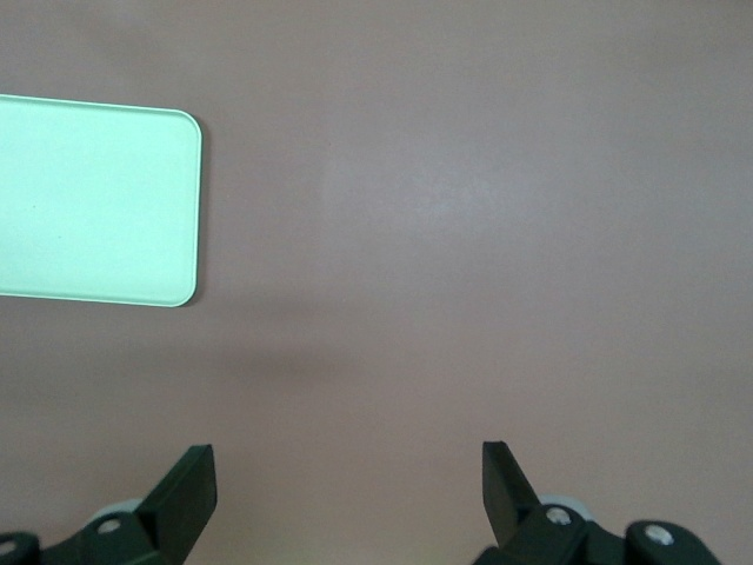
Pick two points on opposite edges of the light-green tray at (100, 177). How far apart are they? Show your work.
Physical span ~ 26.6 cm
Edges: (93, 300), (101, 104)
Apparent span = sqrt((101 - 93)**2 + (300 - 104)**2) = 196 px
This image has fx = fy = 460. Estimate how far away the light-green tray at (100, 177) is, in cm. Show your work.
Distance from the camera = focal length * physical span / apparent span = 460 * 26.6 / 196 = 62.4 cm
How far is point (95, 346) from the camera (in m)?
0.637
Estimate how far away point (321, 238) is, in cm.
63.0
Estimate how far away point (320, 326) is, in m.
0.642
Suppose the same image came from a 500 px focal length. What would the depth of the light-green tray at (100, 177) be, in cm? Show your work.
Distance from the camera = focal length * physical span / apparent span = 500 * 26.6 / 196 = 67.9 cm
